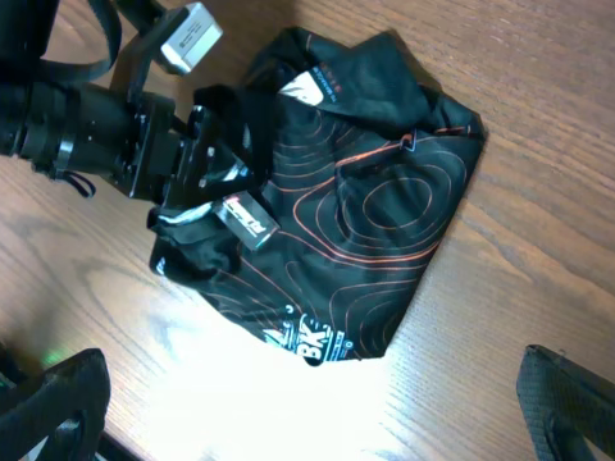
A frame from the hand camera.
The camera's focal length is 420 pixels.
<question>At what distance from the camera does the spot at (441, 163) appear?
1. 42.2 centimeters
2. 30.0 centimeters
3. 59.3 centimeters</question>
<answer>2</answer>
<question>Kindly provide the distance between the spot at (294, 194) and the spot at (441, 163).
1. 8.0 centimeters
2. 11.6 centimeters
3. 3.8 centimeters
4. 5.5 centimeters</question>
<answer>2</answer>
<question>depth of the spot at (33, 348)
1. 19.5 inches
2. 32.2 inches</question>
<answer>1</answer>
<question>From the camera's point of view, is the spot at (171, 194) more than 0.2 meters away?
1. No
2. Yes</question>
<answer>2</answer>
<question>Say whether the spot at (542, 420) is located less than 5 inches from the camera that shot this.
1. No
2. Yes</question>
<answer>2</answer>
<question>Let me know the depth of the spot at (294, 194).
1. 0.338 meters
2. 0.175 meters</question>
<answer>1</answer>
